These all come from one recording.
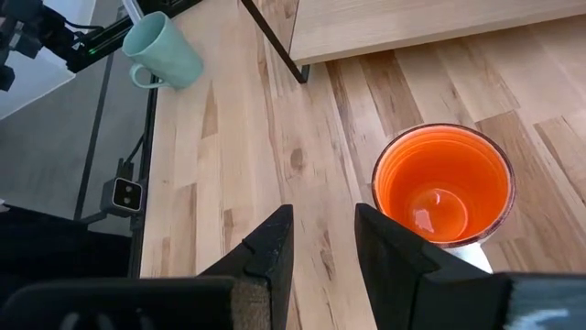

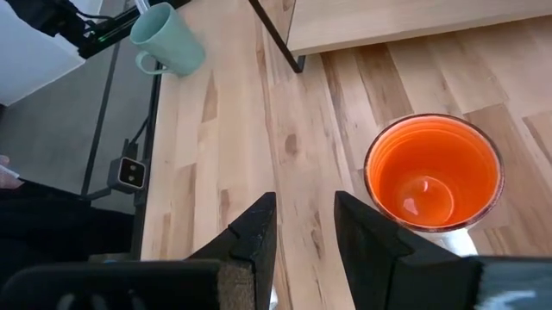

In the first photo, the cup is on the left.
